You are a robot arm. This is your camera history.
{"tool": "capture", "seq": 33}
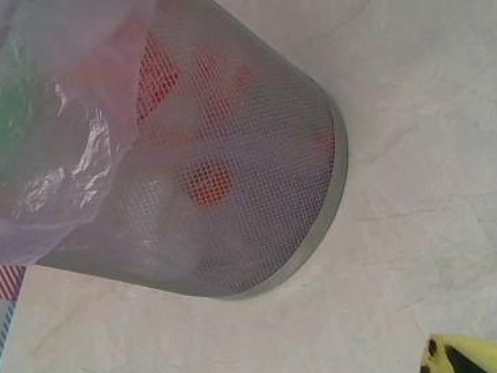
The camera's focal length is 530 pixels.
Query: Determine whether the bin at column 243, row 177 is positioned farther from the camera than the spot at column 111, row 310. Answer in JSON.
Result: {"value": false}
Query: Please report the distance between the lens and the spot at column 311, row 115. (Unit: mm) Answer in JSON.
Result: {"value_mm": 382}
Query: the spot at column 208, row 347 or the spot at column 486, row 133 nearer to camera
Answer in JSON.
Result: {"value": "spot at column 486, row 133"}
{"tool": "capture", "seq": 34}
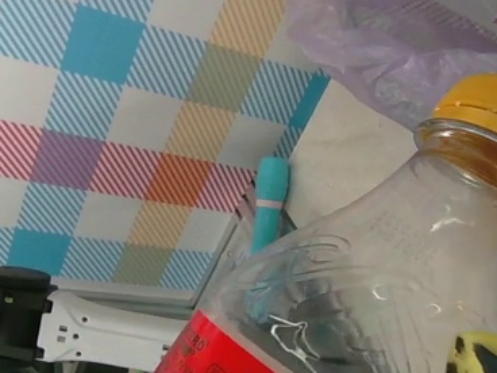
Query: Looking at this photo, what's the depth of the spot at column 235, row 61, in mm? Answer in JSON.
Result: {"value_mm": 720}
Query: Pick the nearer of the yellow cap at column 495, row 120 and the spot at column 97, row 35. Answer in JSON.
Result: {"value": "yellow cap at column 495, row 120"}
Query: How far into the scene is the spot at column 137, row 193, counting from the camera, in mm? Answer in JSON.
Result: {"value_mm": 781}
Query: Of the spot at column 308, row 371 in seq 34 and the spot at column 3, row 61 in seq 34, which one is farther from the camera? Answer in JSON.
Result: {"value": "spot at column 3, row 61 in seq 34"}
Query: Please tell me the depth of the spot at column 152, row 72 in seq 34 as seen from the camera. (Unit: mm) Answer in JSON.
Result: {"value_mm": 682}
